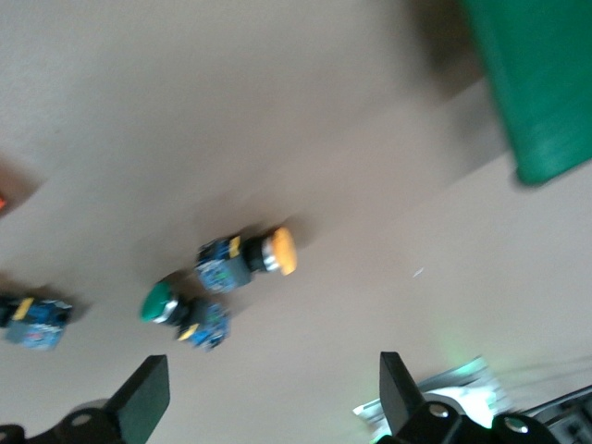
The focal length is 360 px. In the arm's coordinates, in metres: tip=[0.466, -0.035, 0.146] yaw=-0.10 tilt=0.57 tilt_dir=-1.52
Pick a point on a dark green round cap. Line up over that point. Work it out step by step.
Dark green round cap: pixel (153, 307)
Spot straight below the gripper: (265, 187)
Error right in the image ≈ -0.108 m
Error up in the image ≈ -0.096 m
Image right, in the arm's axes = (cos(yaw), sin(yaw)) = (cos(-0.10), sin(-0.10)) = (0.995, -0.100)
Image up, in the arm's axes = (-sin(yaw), cos(yaw)) = (0.100, 0.995)
Move = error right · image right + error up · image up = -0.108 · (0.995, -0.100) + (-0.096) · (0.100, 0.995) = (-0.117, -0.085) m
Target = tip + move = (0.466, -0.035) + (-0.117, -0.085) = (0.349, -0.120) m
Distance to move = √((-0.117)² + (-0.085)²) = 0.145 m
Lined up before moving (within 0.02 m)? 0.145 ≥ 0.02, so no
